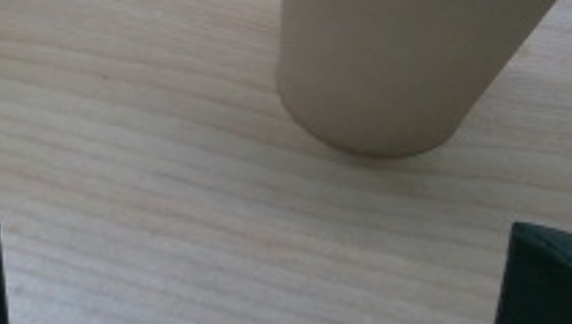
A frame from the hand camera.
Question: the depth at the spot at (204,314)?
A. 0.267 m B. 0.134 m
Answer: B

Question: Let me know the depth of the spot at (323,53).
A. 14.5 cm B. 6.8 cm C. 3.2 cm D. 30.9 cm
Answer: A

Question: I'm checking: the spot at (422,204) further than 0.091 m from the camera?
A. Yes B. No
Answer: A

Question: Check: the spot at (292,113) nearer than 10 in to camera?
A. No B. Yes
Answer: B

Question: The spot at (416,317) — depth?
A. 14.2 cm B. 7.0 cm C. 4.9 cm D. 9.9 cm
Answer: A

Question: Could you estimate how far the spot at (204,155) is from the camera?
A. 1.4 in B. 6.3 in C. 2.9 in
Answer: B

